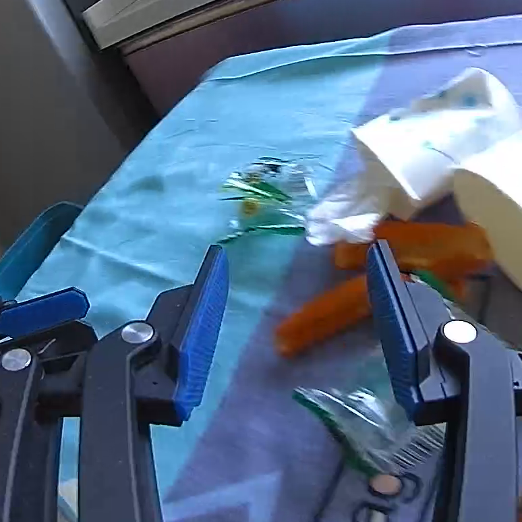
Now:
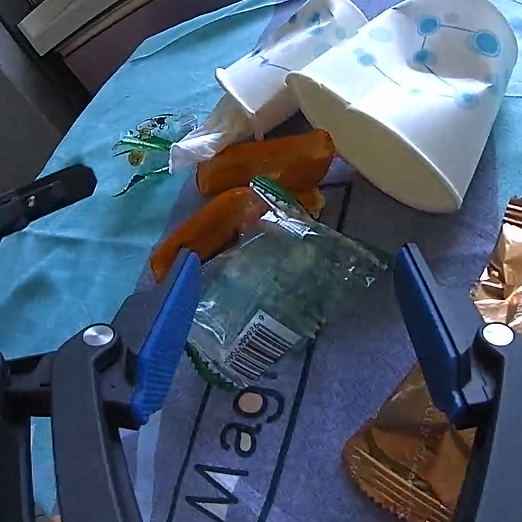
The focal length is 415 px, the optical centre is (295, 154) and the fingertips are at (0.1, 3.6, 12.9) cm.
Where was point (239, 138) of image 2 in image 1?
[384, 217]
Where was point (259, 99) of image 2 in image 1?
[423, 185]
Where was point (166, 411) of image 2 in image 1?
[287, 483]
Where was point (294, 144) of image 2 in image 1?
[447, 235]
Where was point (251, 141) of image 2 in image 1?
[392, 219]
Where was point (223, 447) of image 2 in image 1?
out of view
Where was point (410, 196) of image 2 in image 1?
out of view
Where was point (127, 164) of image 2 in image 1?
[239, 212]
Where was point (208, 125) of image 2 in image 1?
[352, 196]
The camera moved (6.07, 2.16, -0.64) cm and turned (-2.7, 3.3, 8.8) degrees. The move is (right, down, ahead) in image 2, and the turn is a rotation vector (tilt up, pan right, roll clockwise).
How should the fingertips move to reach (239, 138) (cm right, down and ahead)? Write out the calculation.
Match in image 1: (384, 217)
Lens distortion: small
Corrected for the turn = (384, 217) rotated by (2.7, -3.3, -8.8) degrees = (366, 184)
Parallax in x = 366 - 239 = 127 px
Pixels from centre = 366 - 295 = 71 px
Depth = (focal length * move right - pixels from centre * move ahead) / parallax = (415 * 6.07 - 71 * (-0.64)) / 127 = (2519.05 - (-45.44)) / 127 = 2564.49 / 127 = 20.2 cm
Right of the camera = (x - centre x) * depth / focal length = (239 - 295) * 20.2 / 415 = -2.7 cm
Down from the camera = (y - centre y) * depth / focal length = (138 - 154) * 20.2 / 415 = -0.8 cm
Offset = (right, down, depth) - fingertips = (-2.7, -0.8, 20.2) - (0.1, 3.6, 12.9) = (-2.8, -4.4, 7.3) cm
Would closing now pinch that exact spot? no
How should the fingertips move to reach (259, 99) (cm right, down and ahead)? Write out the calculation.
Match in image 1: (423, 185)
Lens distortion: small
Corrected for the turn = (423, 185) rotated by (2.7, -3.3, -8.8) degrees = (399, 147)
Parallax in x = 399 - 259 = 140 px
Pixels from centre = 399 - 295 = 104 px
Depth = (focal length * move right - pixels from centre * move ahead) / parallax = (415 * 6.07 - 104 * (-0.64)) / 140 = (2519.05 - (-66.56)) / 140 = 2585.61 / 140 = 18.5 cm
Right of the camera = (x - centre x) * depth / focal length = (259 - 295) * 18.5 / 415 = -1.6 cm
Down from the camera = (y - centre y) * depth / focal length = (99 - 154) * 18.5 / 415 = -2.5 cm
Offset = (right, down, depth) - fingertips = (-1.6, -2.5, 18.5) - (0.1, 3.6, 12.9) = (-1.7, -6.1, 5.6) cm
Would closing now pinch that exact spot? no
